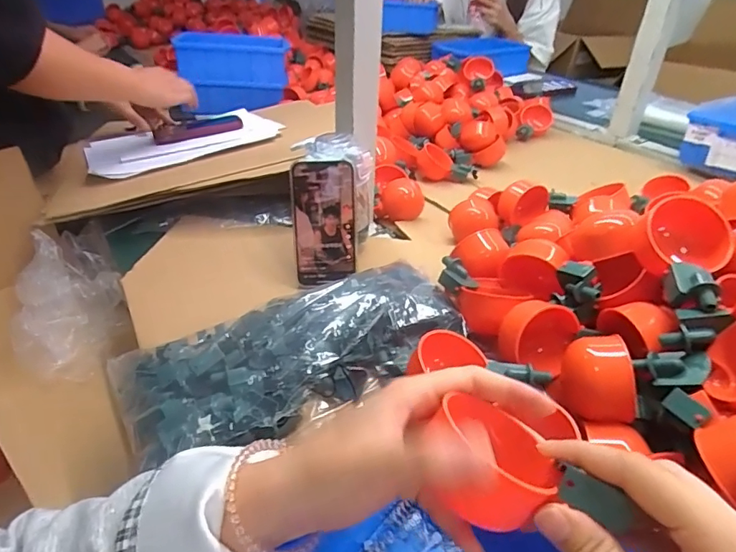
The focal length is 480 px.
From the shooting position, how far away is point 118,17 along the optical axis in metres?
1.916

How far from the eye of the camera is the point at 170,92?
81.5 centimetres

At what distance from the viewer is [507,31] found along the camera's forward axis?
167.2 centimetres

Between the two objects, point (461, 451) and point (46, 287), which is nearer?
point (461, 451)

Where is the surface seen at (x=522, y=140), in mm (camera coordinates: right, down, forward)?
(324, -287, 1049)

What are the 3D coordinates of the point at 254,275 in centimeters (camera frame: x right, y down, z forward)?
(-15.6, -0.1, 65.1)

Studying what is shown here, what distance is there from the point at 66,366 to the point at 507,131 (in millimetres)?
869

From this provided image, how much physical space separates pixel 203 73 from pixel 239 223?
0.564m

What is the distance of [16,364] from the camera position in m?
0.546

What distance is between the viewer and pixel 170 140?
2.804 ft

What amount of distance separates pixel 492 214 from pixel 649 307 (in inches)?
12.01

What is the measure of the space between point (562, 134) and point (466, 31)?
0.731 m

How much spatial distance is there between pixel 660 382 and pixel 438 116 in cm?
70.7

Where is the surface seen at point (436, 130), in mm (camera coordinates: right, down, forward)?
(129, -279, 935)

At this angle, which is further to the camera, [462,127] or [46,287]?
[462,127]

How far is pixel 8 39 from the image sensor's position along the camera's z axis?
0.582m

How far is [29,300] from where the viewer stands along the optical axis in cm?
57.6

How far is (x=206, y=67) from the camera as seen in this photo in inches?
41.35

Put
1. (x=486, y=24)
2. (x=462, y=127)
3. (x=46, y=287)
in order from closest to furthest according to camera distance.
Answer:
(x=46, y=287), (x=462, y=127), (x=486, y=24)

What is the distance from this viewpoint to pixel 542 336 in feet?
1.380

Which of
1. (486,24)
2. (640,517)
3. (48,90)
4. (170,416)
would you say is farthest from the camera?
(486,24)

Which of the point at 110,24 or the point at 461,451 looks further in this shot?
the point at 110,24

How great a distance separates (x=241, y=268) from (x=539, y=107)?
77.0 cm
